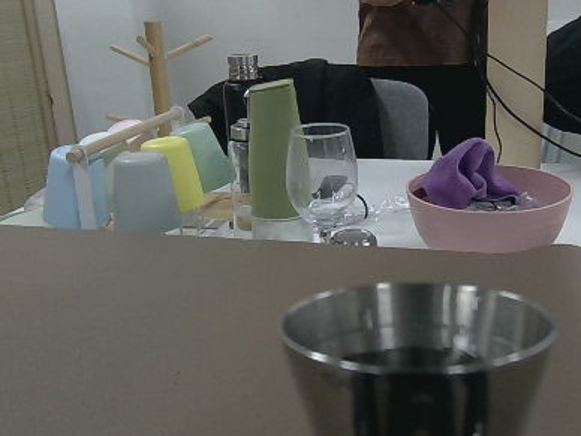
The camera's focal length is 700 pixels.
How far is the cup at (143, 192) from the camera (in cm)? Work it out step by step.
True size ≈ 6.3 cm
Opposite edges: (115, 193), (175, 191)
Size in pixels = √((175 − 115)² + (193 − 191)²) = 60 px
Distance from the camera = focal length × true size ÷ size in pixels = 700 × 6.3 ÷ 60 = 73.5 cm
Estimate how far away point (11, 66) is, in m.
1.834
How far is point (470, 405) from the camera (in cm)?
17.3
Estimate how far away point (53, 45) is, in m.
2.064
